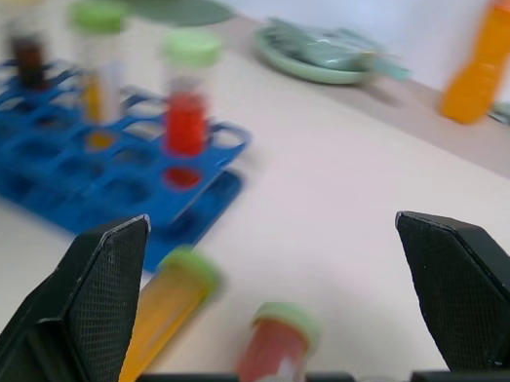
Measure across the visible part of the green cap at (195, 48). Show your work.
True size: about 3.5 cm
Edges: (163, 46), (220, 50)
Apparent size = sqrt((220 - 163)^2 + (50 - 46)^2) = 57 px
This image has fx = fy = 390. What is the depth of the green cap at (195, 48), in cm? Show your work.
Distance = focal length * true size / apparent size = 390 * 3.5 / 57 = 23.9 cm
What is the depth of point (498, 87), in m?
0.49
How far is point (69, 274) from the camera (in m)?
0.07
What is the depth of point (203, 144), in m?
0.28
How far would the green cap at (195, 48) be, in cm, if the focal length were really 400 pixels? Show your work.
Distance = focal length * true size / apparent size = 400 * 3.5 / 57 = 24.6 cm
